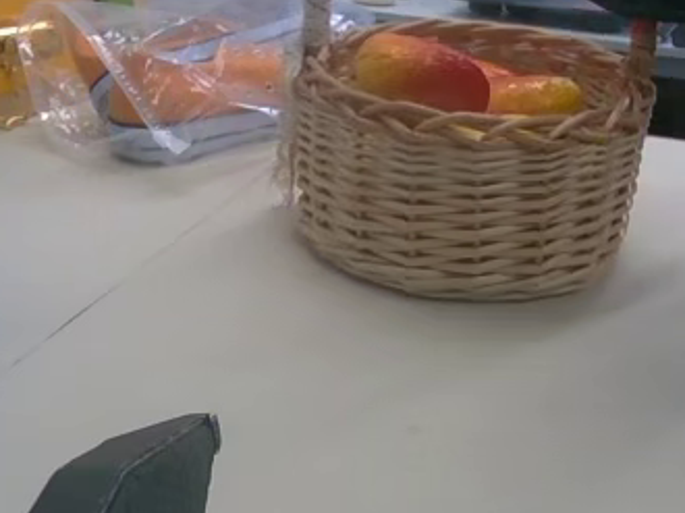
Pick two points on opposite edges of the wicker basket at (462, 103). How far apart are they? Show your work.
Real span ≈ 18.2 cm
Opposite edges: (301, 69), (642, 141)
Span in the image = sqrt((642 - 301)^2 + (141 - 69)^2) = 349 px
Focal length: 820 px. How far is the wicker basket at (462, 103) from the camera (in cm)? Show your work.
Distance = focal length * real span / span in the image = 820 * 18.2 / 349 = 42.8 cm
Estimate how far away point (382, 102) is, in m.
0.395
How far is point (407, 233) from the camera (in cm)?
42.2
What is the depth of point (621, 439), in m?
0.350
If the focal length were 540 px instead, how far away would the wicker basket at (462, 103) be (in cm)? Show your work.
Distance = focal length * real span / span in the image = 540 * 18.2 / 349 = 28.2 cm
